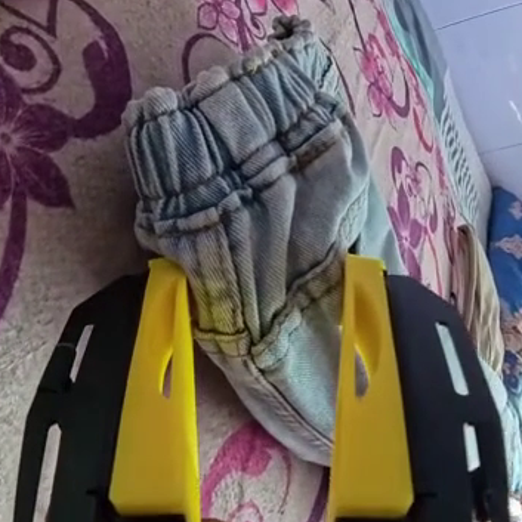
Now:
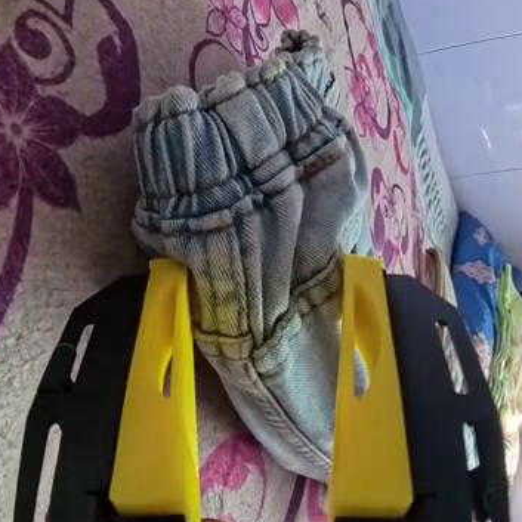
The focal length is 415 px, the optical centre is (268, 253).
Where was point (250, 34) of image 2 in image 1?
[245, 24]
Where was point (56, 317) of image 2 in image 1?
[57, 310]
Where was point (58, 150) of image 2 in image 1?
[49, 153]
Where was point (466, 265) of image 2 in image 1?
[503, 240]
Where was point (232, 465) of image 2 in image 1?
[251, 450]
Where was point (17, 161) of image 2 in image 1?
[8, 168]
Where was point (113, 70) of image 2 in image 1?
[100, 73]
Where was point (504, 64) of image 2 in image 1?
out of view
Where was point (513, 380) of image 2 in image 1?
out of view
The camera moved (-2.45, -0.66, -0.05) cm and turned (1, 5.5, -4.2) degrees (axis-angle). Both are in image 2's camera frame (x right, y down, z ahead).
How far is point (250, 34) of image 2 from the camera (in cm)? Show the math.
Same point in image 1: (245, 24)
Lens distortion: too large to triangulate
Depth by eye ~ 37.0 cm
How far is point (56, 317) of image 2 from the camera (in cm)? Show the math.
Same point in image 1: (57, 310)
Lens distortion: too large to triangulate
Depth by eye ~ 17.2 cm
